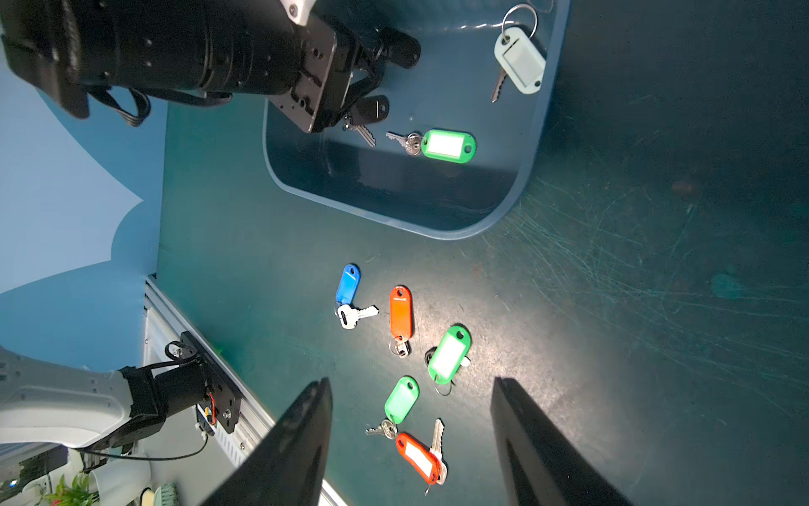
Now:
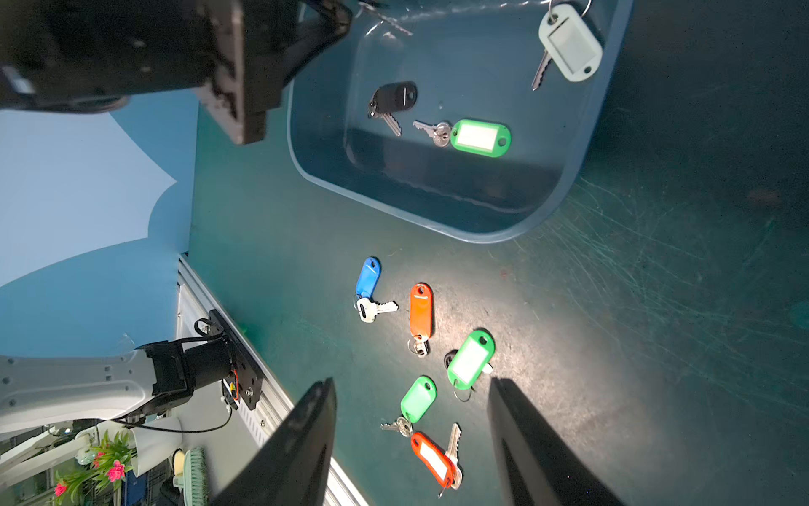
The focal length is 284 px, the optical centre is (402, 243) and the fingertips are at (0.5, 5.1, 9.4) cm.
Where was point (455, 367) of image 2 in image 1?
[435, 363]
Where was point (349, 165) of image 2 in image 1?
[325, 175]
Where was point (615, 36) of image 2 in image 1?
[553, 56]
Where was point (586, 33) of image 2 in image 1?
[534, 51]
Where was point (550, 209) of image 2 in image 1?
[509, 205]
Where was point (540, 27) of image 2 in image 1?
[495, 47]
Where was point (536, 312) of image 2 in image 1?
[506, 303]
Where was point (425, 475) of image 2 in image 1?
[411, 475]
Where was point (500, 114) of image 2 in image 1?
[465, 124]
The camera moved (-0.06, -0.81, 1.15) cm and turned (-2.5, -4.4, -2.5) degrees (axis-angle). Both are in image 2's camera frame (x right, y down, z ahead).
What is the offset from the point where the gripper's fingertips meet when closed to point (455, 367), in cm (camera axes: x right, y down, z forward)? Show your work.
Match in image 1: (435, 363)
Lens distortion: small
Corrected for the turn = (435, 363) rotated by (2.5, 4.4, 2.5) degrees = (452, 352)
Parallax in y = 352 − 367 = -15 px
Pixels from centre = 352 − 243 = 109 px
Depth = (focal length × move down − pixels from centre × move ahead) / parallax = (284 × (-0.81) − 109 × 1.15) / (-15) = (-230.04 − 125.35) / (-15) = -355.39 / (-15) = 23.7 cm
Right of the camera ≈ 4.4 cm
Down from the camera ≈ 9.6 cm
Offset = (right, down, depth) − fingertips = (4.4, 9.6, 23.7) − (0.5, 5.1, 9.4) = (3.9, 4.5, 14.3) cm
Between the fingers? no
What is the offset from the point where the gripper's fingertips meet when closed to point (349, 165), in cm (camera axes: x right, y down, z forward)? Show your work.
Match in image 1: (325, 175)
Lens distortion: small
Corrected for the turn = (325, 175) rotated by (2.5, 4.4, 2.5) degrees = (350, 160)
Parallax in y = 160 − 165 = -5 px, too small to triangulate
Estimated depth ≈ 29.9 cm
Right of the camera ≈ -5.6 cm
Down from the camera ≈ -7.7 cm
Offset = (right, down, depth) − fingertips = (-5.6, -7.7, 29.9) − (0.5, 5.1, 9.4) = (-6.1, -12.8, 20.5) cm
Between the fingers? no
